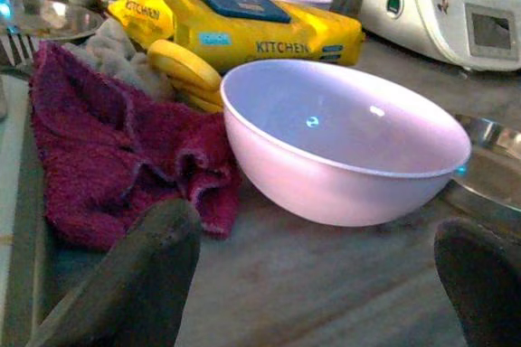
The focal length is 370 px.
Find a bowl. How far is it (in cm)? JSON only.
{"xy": [343, 140], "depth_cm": 25.7}
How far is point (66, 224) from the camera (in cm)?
15.1
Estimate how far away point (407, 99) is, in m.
0.255
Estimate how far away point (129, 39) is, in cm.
31.4
